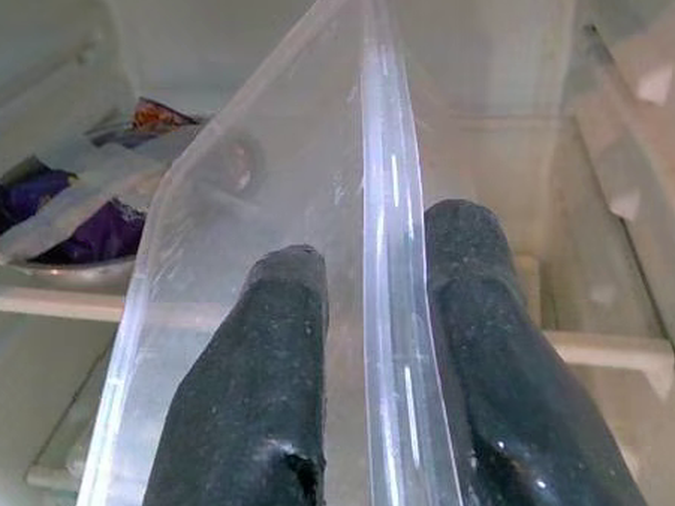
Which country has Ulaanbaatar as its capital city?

Ulaanbaatar is the capital city of Mongolia.

The bowl at pixel x=84, y=223 — depth, in centimeters? Number only.

31.1

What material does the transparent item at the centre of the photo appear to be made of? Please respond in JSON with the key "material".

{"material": "plastic"}

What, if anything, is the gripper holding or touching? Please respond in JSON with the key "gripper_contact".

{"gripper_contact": "the edge of a clear object, between its two fingers"}

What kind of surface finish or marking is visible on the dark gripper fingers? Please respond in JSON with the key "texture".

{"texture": "dark surface with small pale specks and some shiny highlights"}

What's the distance to the spot at pixel x=115, y=41 from the camera position, in centimeters? Number only.

47.2

